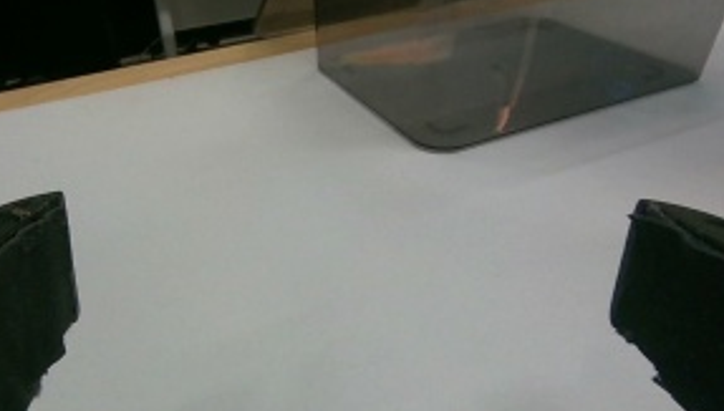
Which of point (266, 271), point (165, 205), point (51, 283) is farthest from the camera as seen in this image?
point (165, 205)

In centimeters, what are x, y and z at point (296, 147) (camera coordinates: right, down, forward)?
(-3.9, -3.4, 31.8)

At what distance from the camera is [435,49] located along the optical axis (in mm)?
280

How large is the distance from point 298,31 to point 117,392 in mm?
374

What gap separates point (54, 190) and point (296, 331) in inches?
6.63

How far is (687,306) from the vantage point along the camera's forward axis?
0.087m

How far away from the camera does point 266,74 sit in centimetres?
40.5

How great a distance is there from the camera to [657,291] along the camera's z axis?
92mm

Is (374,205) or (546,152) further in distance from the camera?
(546,152)

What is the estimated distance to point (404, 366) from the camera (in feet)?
0.642

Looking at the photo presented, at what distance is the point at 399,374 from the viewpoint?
19.3 cm

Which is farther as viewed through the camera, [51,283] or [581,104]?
[581,104]

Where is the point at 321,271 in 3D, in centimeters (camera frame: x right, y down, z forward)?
(-1.8, 2.8, 23.3)

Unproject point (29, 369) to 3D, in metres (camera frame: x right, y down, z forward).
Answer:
(-0.045, 0.022, 0.069)

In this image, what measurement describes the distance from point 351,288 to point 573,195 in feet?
0.422

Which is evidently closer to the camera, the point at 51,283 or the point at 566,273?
the point at 51,283

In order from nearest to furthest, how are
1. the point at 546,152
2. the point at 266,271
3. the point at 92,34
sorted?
the point at 266,271 → the point at 546,152 → the point at 92,34

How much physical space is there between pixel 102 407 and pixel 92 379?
0.013 meters

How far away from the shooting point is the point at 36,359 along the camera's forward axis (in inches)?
2.79

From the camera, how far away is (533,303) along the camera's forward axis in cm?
22.3

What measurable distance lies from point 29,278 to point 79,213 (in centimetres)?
21.6

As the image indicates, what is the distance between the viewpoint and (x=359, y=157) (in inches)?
12.21

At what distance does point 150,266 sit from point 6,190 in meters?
0.116
